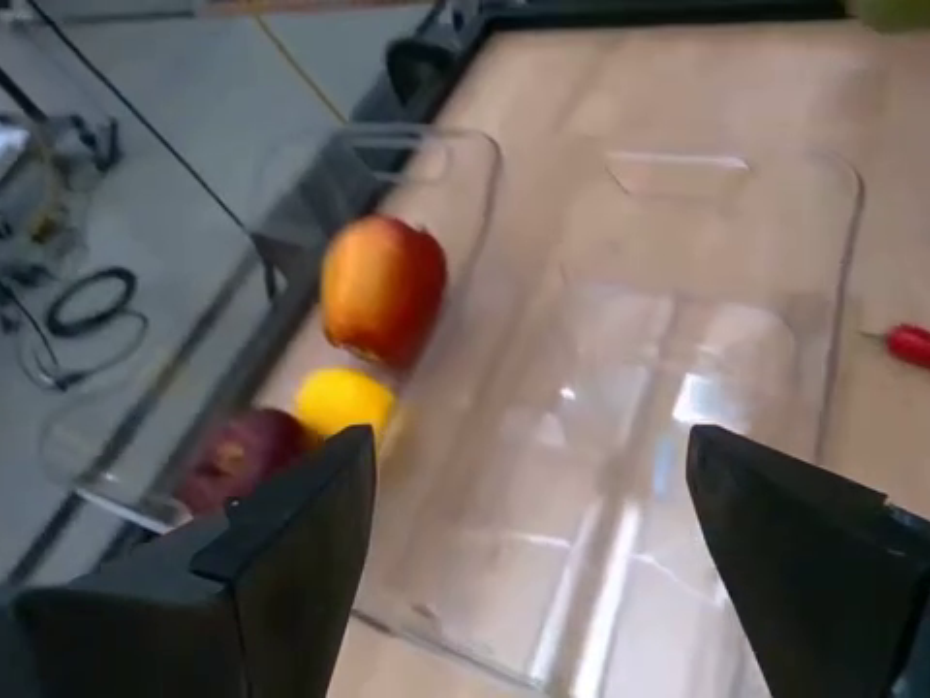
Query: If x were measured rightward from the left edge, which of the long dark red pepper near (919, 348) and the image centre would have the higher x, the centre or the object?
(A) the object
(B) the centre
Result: (A)
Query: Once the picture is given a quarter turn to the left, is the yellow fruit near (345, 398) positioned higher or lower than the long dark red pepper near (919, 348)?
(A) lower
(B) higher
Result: (A)
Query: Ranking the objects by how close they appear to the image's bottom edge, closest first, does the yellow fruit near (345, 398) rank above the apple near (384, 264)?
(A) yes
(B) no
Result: (A)
